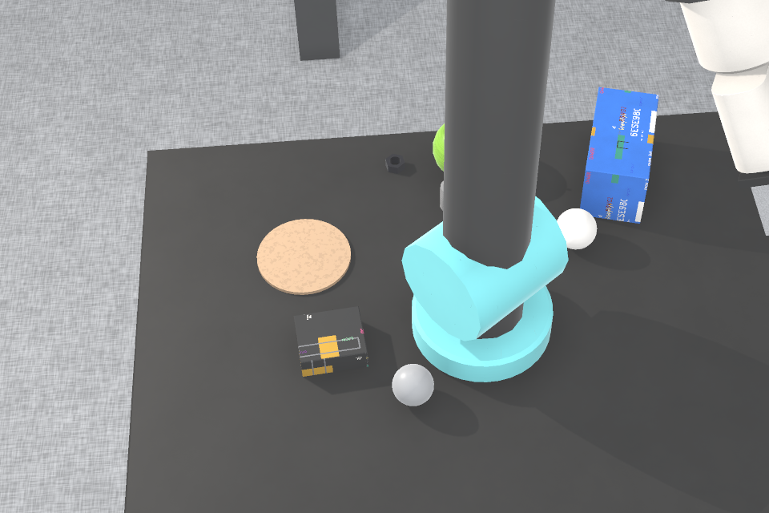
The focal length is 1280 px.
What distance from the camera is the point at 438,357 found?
1225 mm

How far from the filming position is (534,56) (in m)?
0.95

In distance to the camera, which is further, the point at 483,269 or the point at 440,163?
the point at 440,163

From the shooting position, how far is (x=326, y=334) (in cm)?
124.3

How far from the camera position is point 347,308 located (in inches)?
49.69

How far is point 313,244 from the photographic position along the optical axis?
4.400 feet

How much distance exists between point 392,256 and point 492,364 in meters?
0.19

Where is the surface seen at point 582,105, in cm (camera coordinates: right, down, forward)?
(40.8, -31.1, 262.4)

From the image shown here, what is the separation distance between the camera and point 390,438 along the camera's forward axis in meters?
1.20

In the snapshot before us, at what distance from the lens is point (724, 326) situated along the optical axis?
49.88 inches

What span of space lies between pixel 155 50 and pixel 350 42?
16.62 inches

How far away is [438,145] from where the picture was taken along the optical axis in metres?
1.37

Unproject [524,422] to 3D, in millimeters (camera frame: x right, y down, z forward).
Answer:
(132, 156, 1205)

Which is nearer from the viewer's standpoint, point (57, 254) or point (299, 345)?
point (299, 345)

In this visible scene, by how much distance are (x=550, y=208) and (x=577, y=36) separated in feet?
4.82

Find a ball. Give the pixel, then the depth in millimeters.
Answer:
(412, 385), 1190 millimeters

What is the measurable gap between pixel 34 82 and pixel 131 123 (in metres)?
0.26

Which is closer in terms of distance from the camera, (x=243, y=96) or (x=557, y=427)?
(x=557, y=427)
